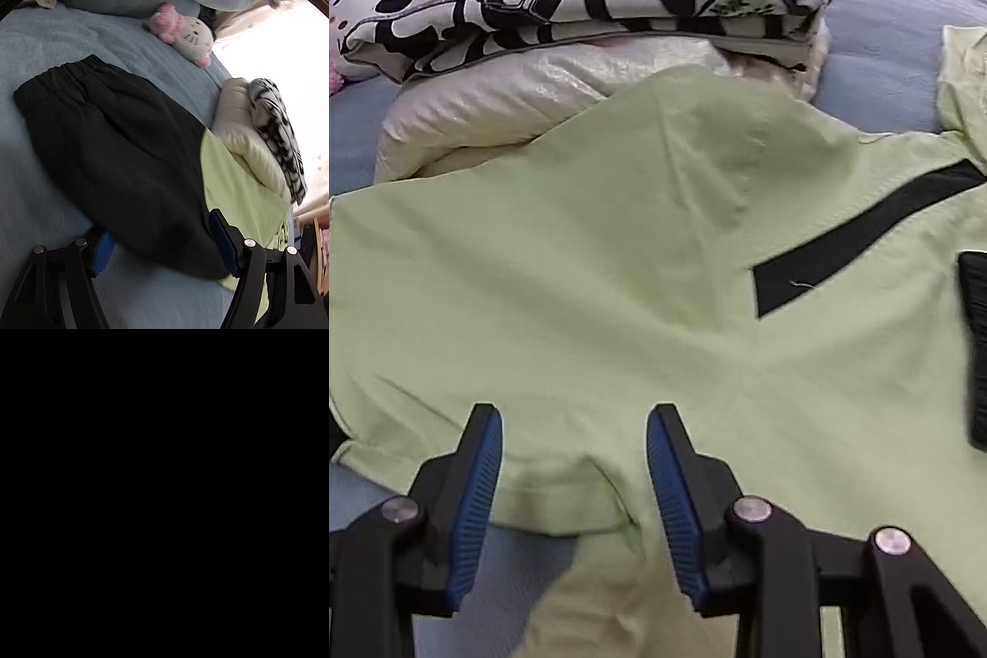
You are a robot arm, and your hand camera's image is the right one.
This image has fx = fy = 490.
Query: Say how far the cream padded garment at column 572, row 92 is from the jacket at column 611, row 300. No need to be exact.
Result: 11cm
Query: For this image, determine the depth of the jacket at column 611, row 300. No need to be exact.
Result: 21cm
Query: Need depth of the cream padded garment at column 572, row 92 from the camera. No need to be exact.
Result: 23cm
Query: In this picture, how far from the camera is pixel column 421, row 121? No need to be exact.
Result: 25cm
